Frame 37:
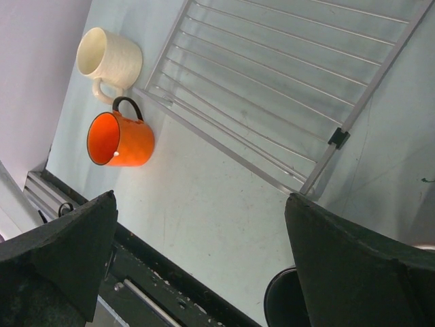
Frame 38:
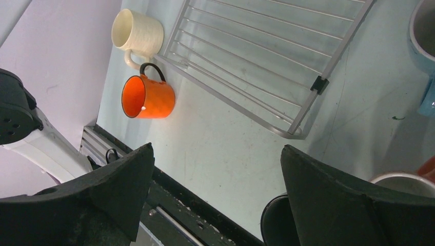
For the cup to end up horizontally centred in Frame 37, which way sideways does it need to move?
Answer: right
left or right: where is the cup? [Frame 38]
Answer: left
